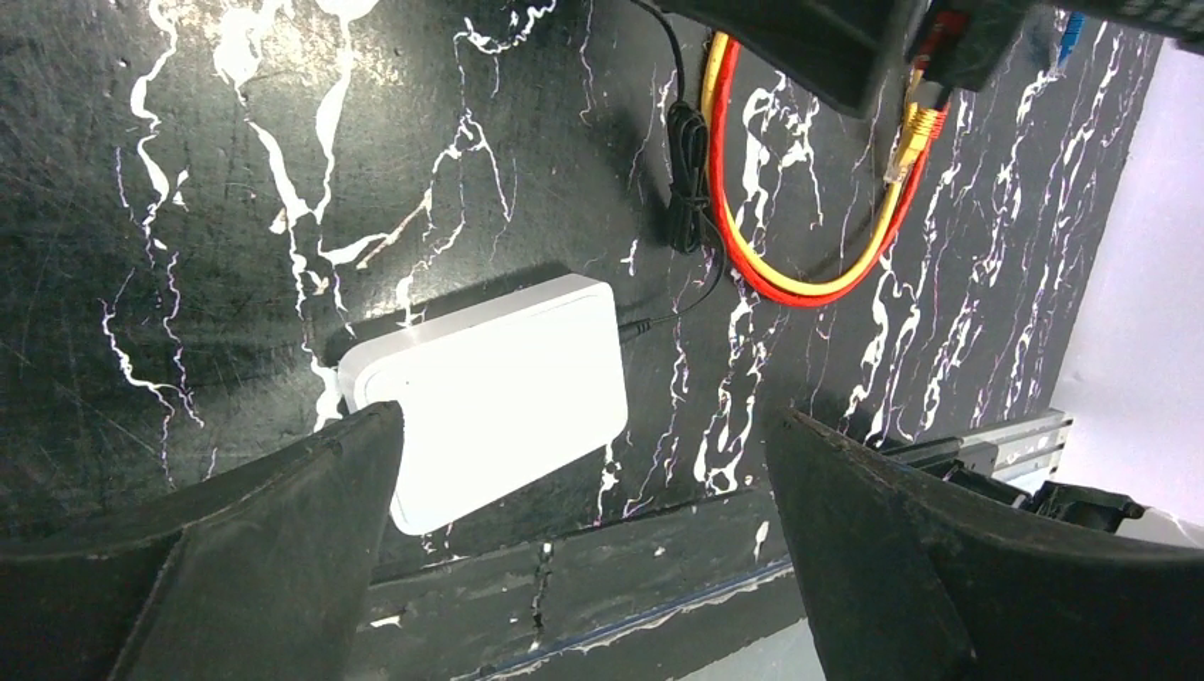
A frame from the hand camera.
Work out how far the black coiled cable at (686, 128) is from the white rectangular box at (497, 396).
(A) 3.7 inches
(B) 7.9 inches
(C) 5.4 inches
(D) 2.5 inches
(C)
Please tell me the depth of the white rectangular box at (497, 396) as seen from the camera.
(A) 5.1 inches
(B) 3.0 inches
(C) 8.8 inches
(C)
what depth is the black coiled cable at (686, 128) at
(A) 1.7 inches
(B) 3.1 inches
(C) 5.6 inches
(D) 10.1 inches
(D)
